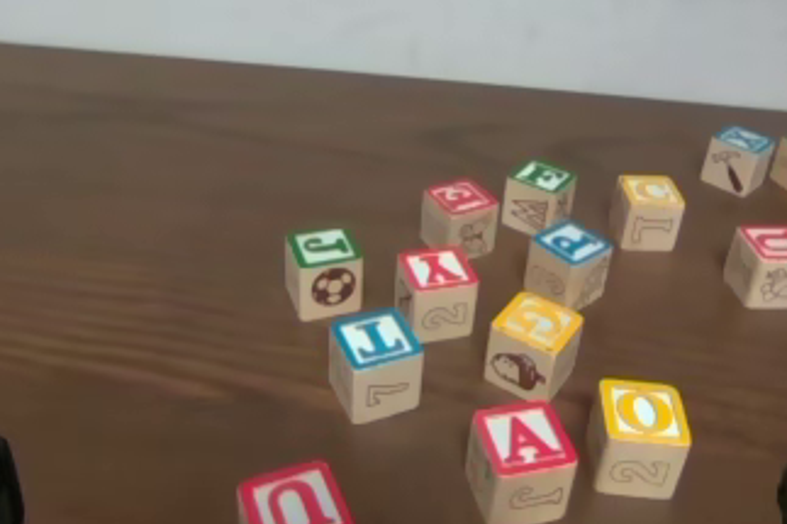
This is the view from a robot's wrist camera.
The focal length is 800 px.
distance from fingertips to the block at (525, 444), in centimetres? 19.1
